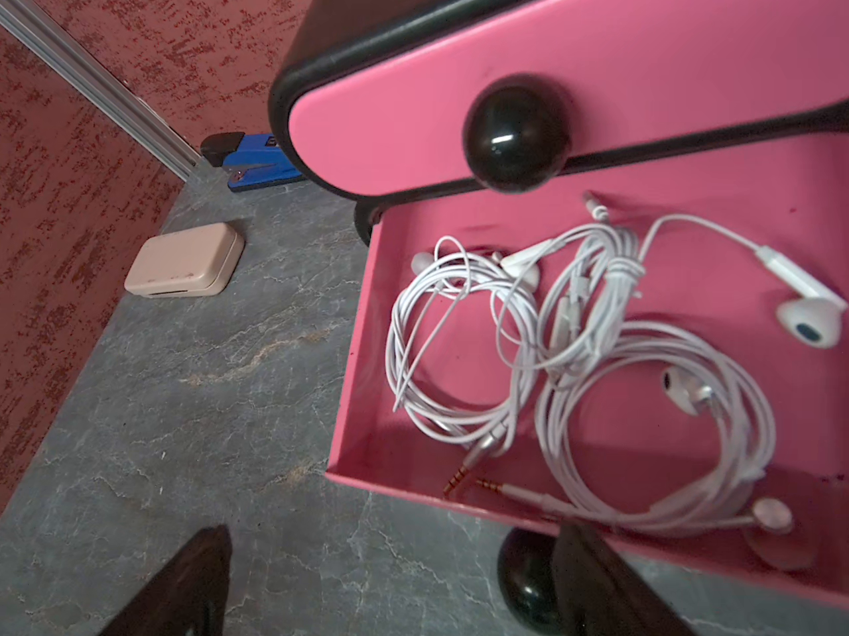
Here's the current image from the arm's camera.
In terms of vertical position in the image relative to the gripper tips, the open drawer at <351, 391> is further up.
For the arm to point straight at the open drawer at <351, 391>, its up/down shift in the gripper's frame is 0.033 m down.
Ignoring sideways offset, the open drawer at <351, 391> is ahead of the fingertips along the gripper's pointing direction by 0.095 m.
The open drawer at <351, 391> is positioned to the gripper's left.
